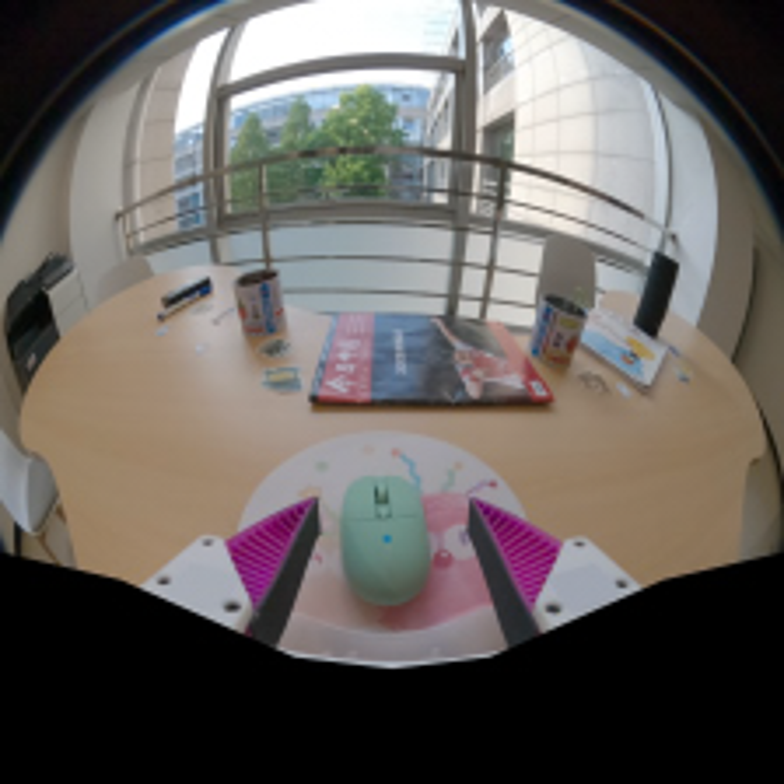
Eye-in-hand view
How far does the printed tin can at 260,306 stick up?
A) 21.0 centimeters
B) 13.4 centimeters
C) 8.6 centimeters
C
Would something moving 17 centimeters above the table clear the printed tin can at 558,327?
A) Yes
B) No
A
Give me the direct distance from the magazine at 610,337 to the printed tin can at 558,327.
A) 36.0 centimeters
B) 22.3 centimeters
B
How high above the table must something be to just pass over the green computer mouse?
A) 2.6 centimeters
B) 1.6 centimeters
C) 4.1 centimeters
C
